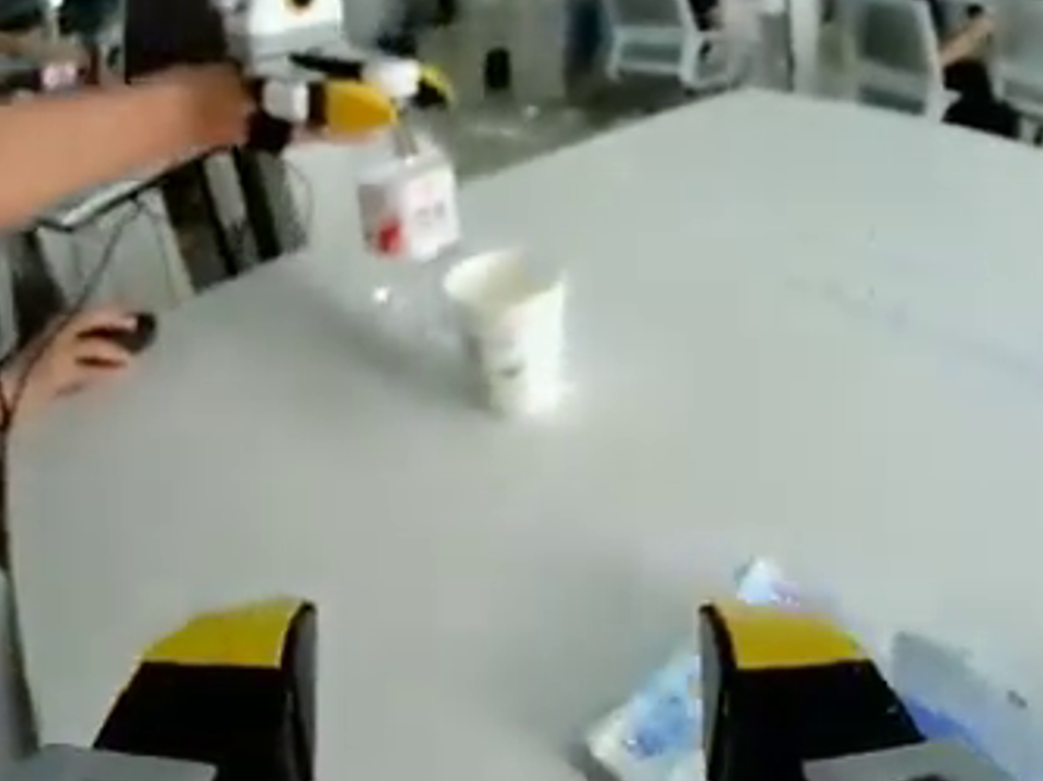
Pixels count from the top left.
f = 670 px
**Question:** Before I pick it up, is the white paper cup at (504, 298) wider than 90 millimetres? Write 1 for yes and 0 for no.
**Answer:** 0

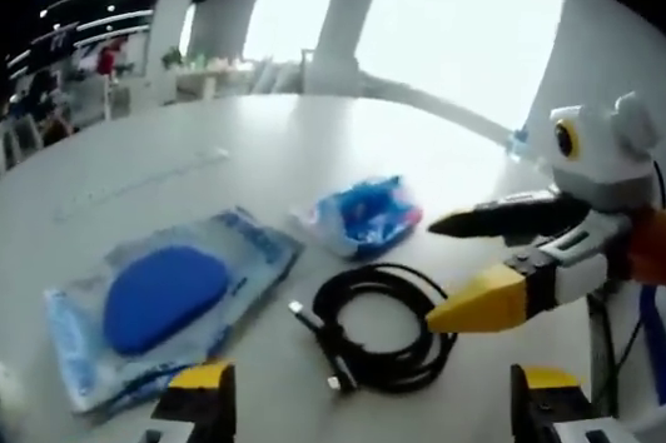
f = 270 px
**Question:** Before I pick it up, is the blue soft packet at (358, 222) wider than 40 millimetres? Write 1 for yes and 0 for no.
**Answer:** 1

